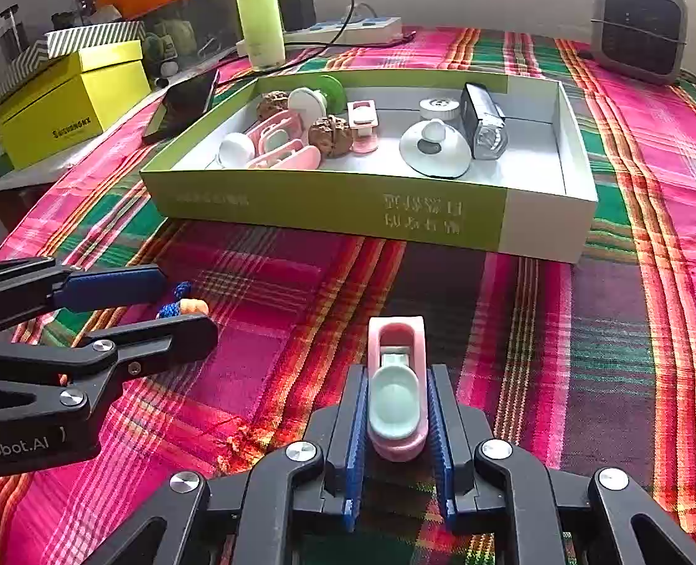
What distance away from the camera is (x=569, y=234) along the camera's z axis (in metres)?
0.14

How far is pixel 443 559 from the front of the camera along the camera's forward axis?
8.7 centimetres

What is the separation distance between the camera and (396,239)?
17.7cm

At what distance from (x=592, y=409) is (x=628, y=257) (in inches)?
3.30

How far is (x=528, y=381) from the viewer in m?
0.12

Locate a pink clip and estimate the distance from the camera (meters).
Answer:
(396,362), 0.115 meters

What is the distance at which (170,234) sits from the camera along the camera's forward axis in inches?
8.55

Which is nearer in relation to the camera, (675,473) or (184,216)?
(675,473)

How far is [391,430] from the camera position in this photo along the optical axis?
3.92 inches

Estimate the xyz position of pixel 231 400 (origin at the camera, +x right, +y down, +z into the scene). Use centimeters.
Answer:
(-4.5, 4.4, 13.6)

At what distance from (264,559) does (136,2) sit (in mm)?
769

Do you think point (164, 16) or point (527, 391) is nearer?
point (527, 391)

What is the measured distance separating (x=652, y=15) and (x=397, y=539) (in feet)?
1.67

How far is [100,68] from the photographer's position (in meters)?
0.39

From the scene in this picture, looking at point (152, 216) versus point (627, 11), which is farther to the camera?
point (627, 11)

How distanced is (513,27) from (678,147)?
0.44 meters

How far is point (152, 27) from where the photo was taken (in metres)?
0.51

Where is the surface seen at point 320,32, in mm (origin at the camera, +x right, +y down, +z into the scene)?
(-49, -351, 456)
